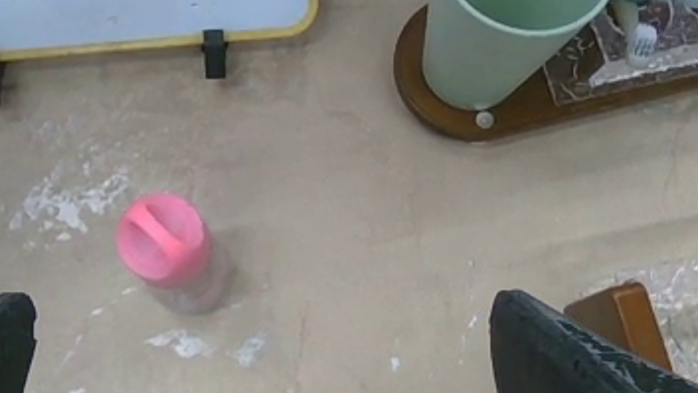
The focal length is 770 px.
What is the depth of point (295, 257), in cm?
48.1
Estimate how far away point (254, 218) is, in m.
0.49
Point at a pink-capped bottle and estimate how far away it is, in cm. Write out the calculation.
Location: (167, 247)
Edge pixels: (146, 283), (205, 225)
Size in pixels = √((205 − 146)² + (283 − 225)²) = 83 px
Real size ≈ 3.8 cm
Depth = focal length × real size ÷ size in pixels = 770 × 3.8 ÷ 83 = 35.3 cm
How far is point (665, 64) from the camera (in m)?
0.43
